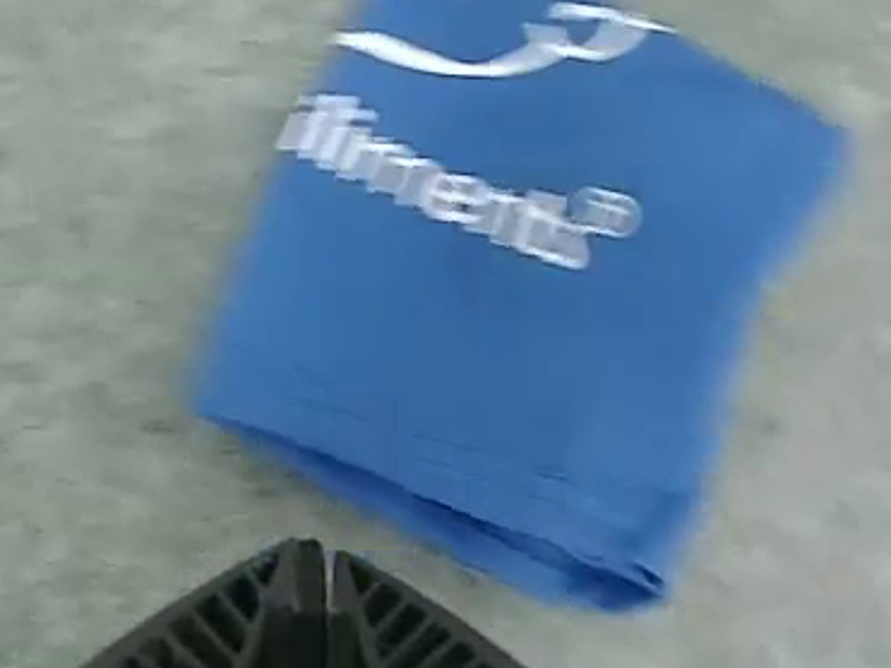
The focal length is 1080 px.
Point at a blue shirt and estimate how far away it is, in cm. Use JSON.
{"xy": [517, 255], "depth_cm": 28.1}
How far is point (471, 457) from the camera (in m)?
0.272
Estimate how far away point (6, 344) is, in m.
0.279
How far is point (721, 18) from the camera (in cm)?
33.6
